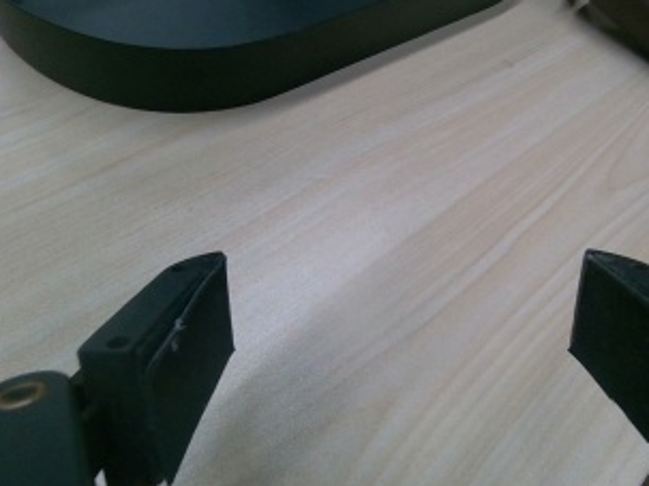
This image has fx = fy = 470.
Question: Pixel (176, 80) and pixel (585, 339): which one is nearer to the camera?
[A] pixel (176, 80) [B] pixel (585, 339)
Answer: [B]

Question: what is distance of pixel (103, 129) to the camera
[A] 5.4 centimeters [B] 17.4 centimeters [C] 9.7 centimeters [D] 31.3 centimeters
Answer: [B]

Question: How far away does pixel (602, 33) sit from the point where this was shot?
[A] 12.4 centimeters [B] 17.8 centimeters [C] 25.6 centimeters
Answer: [C]

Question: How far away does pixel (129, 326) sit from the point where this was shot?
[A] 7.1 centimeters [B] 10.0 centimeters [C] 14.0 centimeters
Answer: [A]

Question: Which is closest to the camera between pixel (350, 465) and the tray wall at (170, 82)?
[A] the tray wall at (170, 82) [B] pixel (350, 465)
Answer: [B]

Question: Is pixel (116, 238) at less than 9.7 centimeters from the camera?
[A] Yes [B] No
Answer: [B]

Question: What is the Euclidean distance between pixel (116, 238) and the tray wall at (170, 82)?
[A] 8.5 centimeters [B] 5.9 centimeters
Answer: [B]

